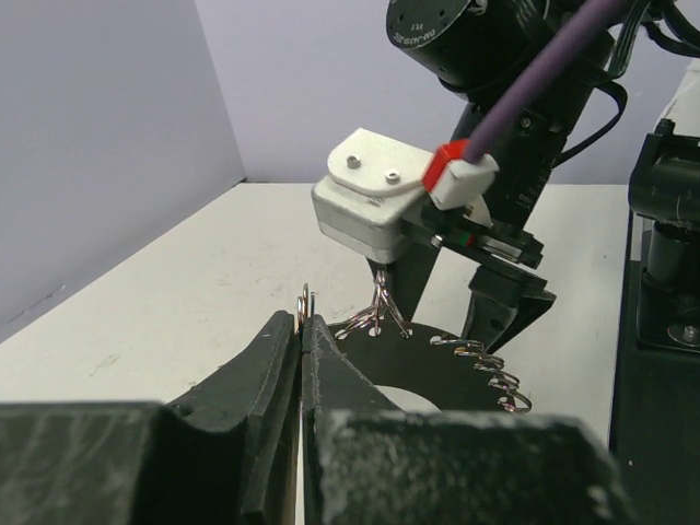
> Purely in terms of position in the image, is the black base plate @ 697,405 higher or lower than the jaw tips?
Lower
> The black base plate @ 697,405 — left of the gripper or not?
Nope
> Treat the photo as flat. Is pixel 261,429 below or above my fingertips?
Below
